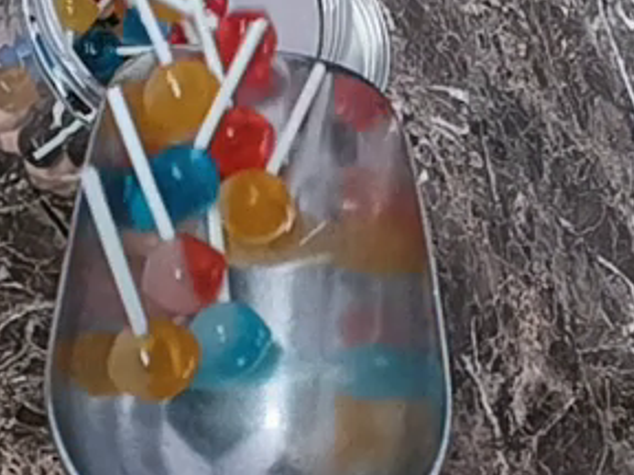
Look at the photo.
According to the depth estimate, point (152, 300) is 135 mm from the camera.
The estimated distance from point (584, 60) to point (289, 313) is 336 mm.
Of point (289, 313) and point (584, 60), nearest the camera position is point (289, 313).
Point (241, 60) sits 155 mm from the camera.
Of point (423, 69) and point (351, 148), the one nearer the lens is point (351, 148).
